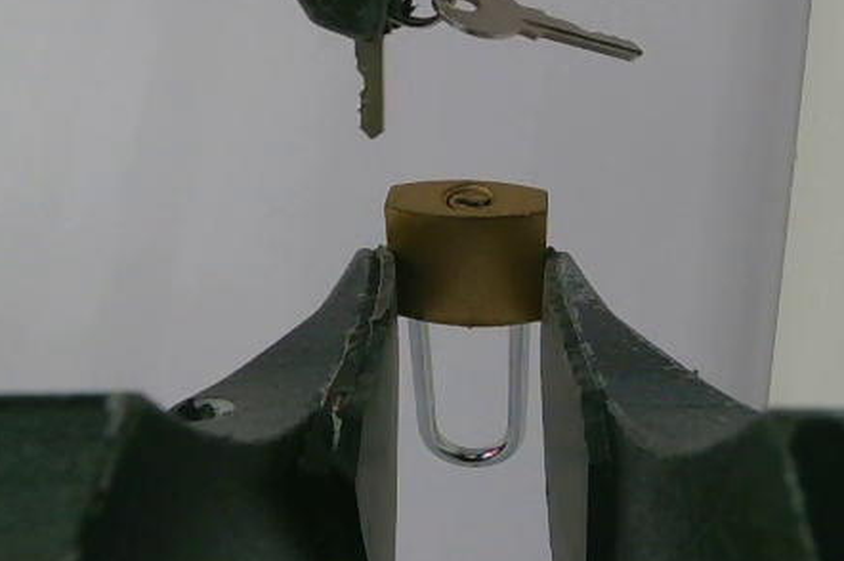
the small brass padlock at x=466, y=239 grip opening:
2.8 cm
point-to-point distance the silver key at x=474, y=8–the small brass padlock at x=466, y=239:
4.0 cm
